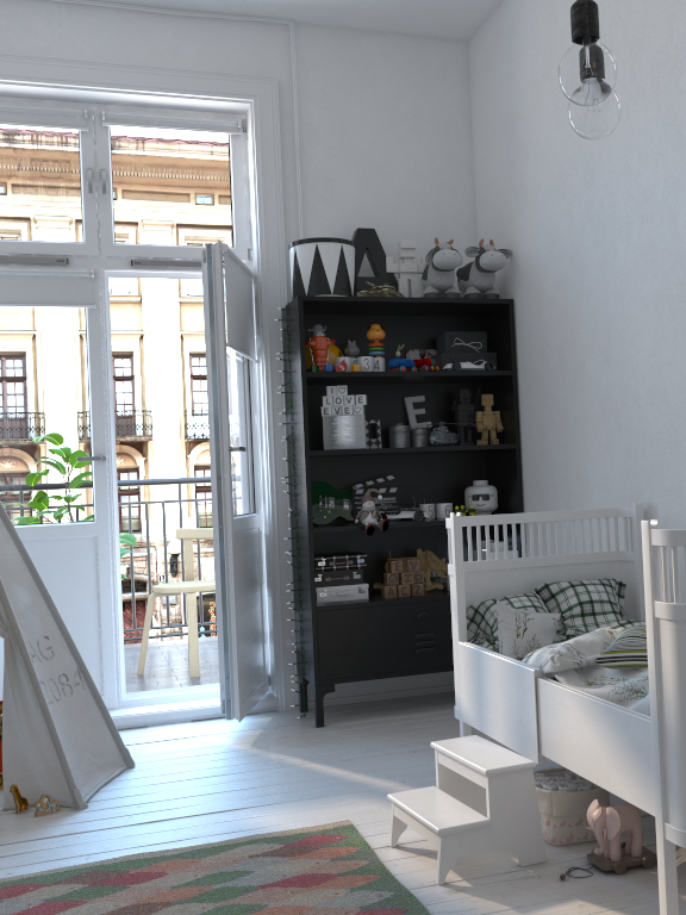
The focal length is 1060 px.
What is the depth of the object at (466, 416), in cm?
454.3
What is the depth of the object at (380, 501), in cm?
446.1
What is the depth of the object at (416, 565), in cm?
447.3
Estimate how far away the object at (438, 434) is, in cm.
444.8
